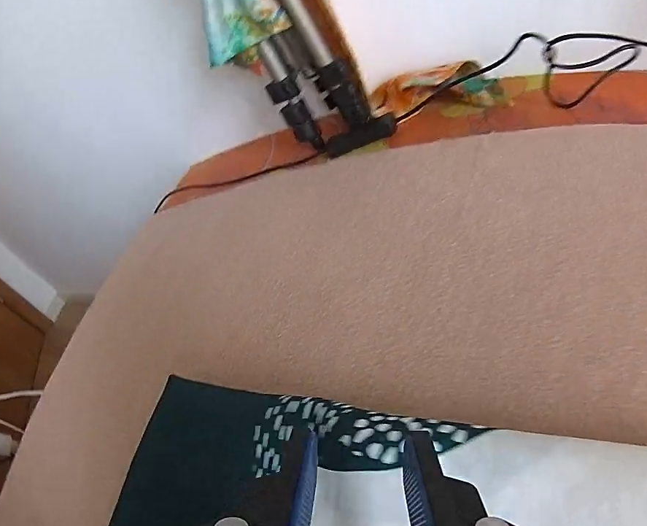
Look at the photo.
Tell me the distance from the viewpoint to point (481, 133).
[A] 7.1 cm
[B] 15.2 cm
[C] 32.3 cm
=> [C] 32.3 cm
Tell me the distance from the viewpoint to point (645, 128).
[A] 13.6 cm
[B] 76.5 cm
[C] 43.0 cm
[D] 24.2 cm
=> [D] 24.2 cm
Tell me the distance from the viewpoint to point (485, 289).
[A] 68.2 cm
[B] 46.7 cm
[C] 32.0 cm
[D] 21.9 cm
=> [D] 21.9 cm
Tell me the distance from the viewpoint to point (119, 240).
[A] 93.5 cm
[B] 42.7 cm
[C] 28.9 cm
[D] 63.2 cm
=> [A] 93.5 cm
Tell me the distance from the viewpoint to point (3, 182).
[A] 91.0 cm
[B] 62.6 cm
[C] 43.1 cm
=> [A] 91.0 cm
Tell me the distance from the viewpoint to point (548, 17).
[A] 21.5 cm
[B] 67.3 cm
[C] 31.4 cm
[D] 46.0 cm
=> [C] 31.4 cm
